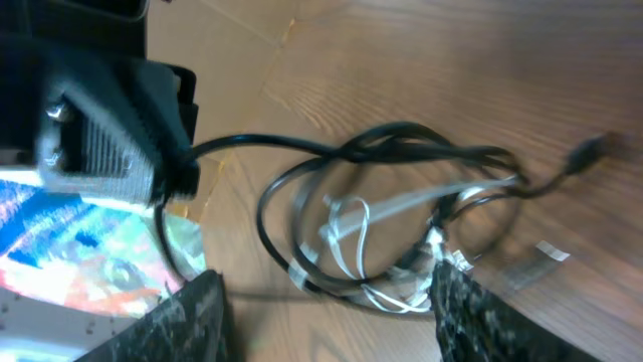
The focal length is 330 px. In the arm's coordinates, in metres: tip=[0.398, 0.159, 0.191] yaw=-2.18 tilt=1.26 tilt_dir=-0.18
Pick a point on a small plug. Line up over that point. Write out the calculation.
Small plug: pixel (590, 151)
Where the gripper would land: (580, 359)
Error right in the picture: about 0.058 m
Error up in the picture: about 0.122 m
Picture right, in the arm's axes = (cos(yaw), sin(yaw)) = (cos(-2.18), sin(-2.18)) = (-0.572, -0.820)
Picture up, in the arm's axes = (-sin(yaw), cos(yaw)) = (0.820, -0.572)
Move = error right * picture right + error up * picture up = 0.058 * (-0.572, -0.820) + 0.122 * (0.820, -0.572) = (0.067, -0.117) m
Goal = tip + move = (0.398, 0.159) + (0.067, -0.117) = (0.465, 0.042) m
Length of the move = sqrt(0.067^2 + (-0.117)^2) = 0.135 m
Lined up before moving (within 0.02 m)? 0.135 >= 0.02, so no
